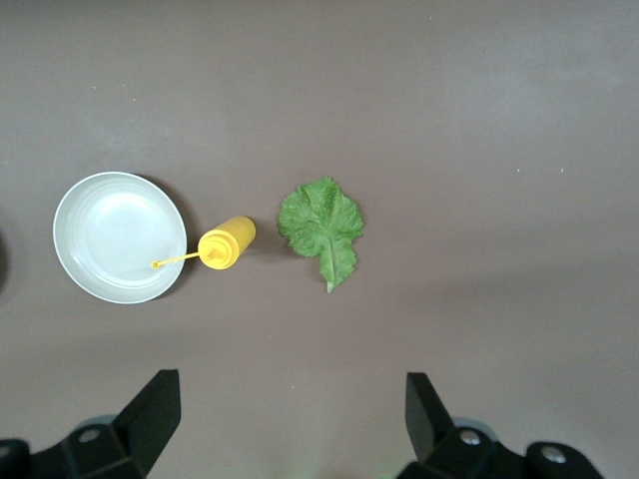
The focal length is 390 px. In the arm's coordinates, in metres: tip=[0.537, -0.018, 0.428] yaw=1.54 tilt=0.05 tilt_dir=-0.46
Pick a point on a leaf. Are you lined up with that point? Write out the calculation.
Leaf: at (320, 222)
Going straight down, the gripper lands at: (317, 238)
Offset right in the image ≈ 0.006 m
Offset up in the image ≈ 0.024 m
Image right, in the arm's axes = (cos(yaw), sin(yaw)) = (cos(1.54), sin(1.54)) = (0.031, 1.000)
Image up, in the arm's axes = (-sin(yaw), cos(yaw)) = (-1.000, 0.031)
Move = offset right × image right + offset up × image up = 0.006 × (0.031, 1.000) + 0.024 × (-1.000, 0.031) = (-0.024, 0.007) m
Goal = tip + move = (0.537, -0.018) + (-0.024, 0.007) = (0.513, -0.011) m
Length of the move = √((-0.024)² + 0.007²) = 0.025 m
Lined up (within 0.02 m)? 0.025 ≥ 0.02, so no
